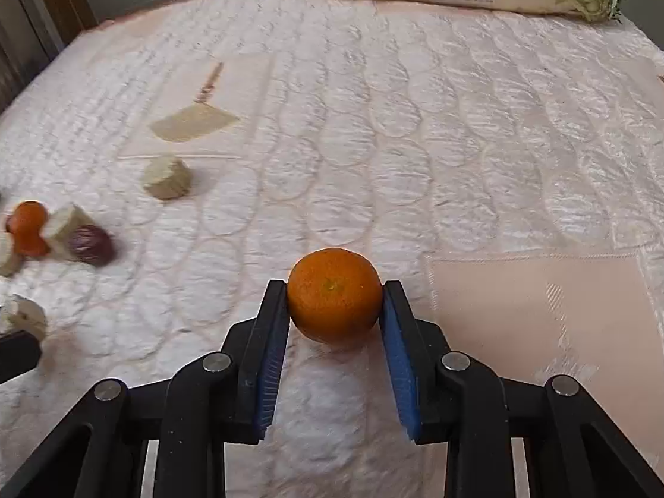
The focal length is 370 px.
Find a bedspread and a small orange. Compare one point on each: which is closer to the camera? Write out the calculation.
Bedspread: at (412, 130), depth ≈ 19.7 cm
Small orange: at (332, 286), depth ≈ 10.9 cm
Compare the depths: 10.9 < 19.7
Closer: small orange
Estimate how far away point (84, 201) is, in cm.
20.6
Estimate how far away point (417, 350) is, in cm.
8.2
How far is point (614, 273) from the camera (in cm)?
11.9
